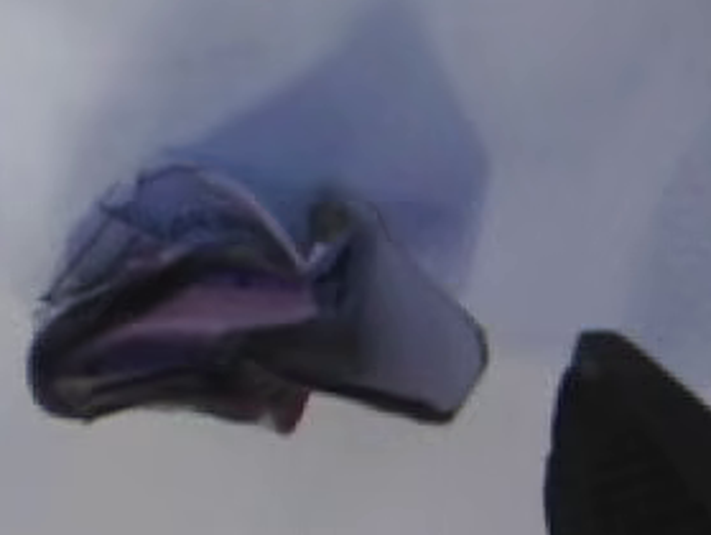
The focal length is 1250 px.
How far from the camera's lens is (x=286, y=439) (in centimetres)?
14.9

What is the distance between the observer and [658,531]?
9.8 centimetres

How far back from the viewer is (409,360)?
0.120 metres

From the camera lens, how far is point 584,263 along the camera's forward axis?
5.29 inches

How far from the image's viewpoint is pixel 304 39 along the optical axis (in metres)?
0.121

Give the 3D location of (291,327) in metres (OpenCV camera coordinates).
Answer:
(-0.006, 0.005, 0.113)

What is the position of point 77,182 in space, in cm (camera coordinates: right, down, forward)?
(-2.9, -0.9, 13.1)

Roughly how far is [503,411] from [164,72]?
0.055 meters

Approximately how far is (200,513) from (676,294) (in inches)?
2.45

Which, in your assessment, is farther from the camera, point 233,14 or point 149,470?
point 149,470

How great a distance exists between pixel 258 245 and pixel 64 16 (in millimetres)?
30

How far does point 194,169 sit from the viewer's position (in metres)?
0.129

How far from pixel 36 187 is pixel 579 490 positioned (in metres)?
0.062

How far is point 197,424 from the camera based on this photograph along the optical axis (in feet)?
0.486

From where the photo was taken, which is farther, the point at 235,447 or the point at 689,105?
the point at 235,447

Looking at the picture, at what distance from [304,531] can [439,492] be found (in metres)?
0.017

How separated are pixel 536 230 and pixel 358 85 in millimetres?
25

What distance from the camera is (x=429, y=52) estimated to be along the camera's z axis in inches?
4.78

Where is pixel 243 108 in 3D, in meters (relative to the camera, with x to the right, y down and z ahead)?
(-0.011, -0.016, 0.125)

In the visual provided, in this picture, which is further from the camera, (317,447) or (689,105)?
(317,447)

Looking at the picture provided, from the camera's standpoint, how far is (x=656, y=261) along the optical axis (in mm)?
134
